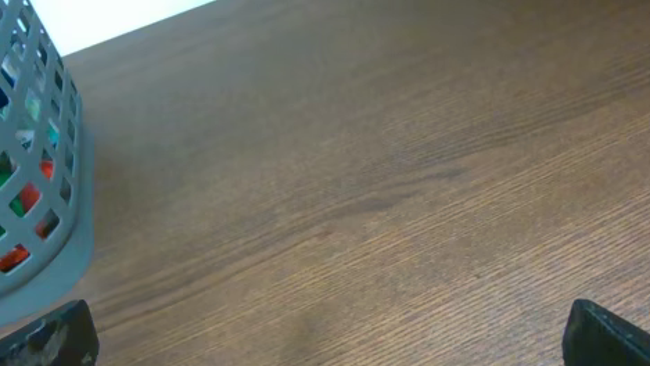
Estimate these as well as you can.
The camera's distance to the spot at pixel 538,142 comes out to 30 centimeters.
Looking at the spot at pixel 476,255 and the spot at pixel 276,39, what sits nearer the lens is the spot at pixel 476,255.
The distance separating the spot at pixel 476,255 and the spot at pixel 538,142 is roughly 10 centimeters.
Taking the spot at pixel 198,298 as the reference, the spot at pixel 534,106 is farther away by 5 centimeters.
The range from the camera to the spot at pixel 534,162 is 29 centimeters.
